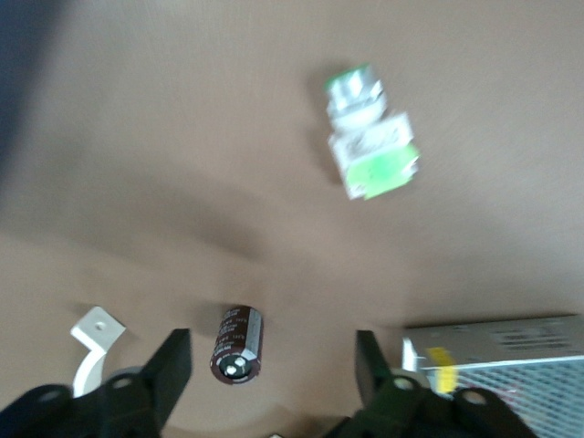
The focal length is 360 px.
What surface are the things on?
They are on a plain, light brown surface.
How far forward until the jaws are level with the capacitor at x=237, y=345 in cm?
3.9 centimetres
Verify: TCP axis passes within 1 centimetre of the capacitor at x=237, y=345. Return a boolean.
false
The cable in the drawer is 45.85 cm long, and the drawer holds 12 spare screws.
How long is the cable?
The cable is 45.85 cm long.
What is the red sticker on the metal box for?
The sticker is yellow, not red.
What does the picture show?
Two black gripper fingers are over a brownish surface with a dark cylindrical capacitor, a white bent bracket, a part with a green block and a perforated metal box.
